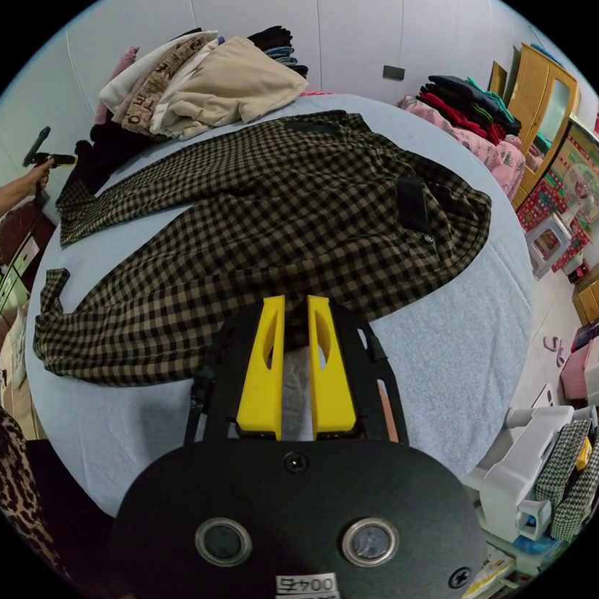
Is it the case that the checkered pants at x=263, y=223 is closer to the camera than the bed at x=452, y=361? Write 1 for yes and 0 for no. 0
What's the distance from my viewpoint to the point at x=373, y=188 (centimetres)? 25
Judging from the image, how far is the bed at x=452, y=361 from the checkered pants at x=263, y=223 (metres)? 0.30
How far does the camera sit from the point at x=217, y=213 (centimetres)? 30
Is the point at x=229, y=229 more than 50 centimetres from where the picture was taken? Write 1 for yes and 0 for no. 0
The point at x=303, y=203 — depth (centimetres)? 27
